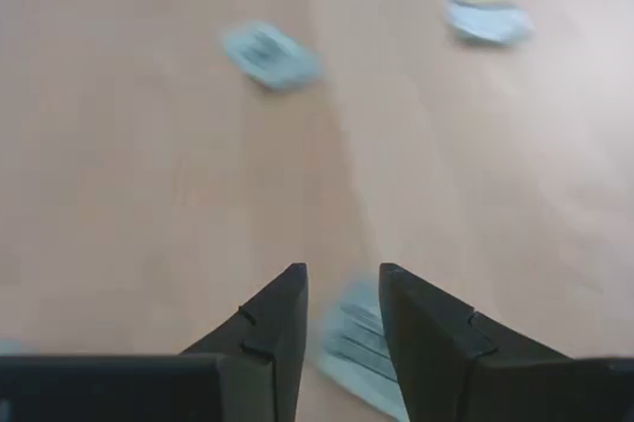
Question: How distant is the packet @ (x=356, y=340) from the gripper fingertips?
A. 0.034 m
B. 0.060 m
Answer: A

